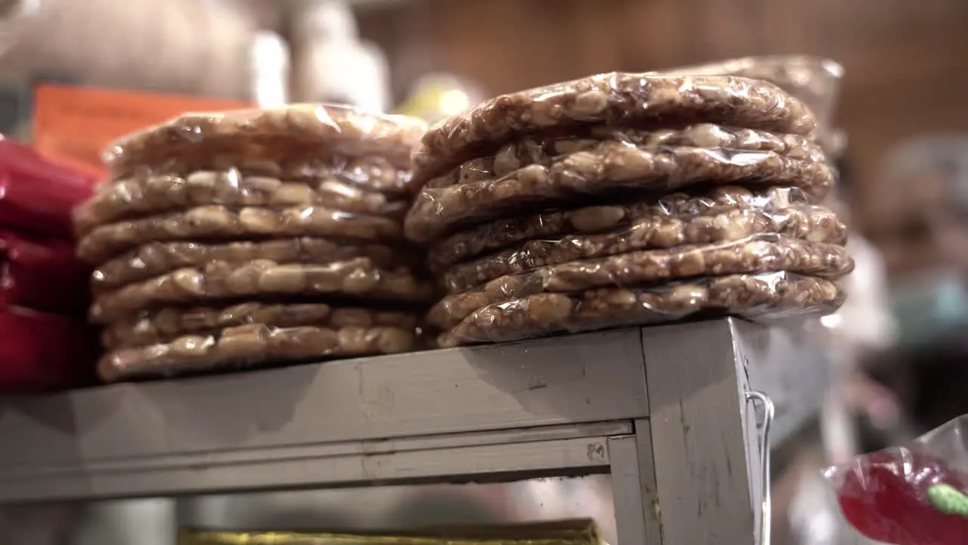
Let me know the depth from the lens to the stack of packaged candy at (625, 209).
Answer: 35.0 cm
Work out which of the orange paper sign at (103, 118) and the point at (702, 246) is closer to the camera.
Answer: the point at (702, 246)
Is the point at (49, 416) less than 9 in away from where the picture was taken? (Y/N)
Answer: N
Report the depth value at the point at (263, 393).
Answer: 39.5 cm
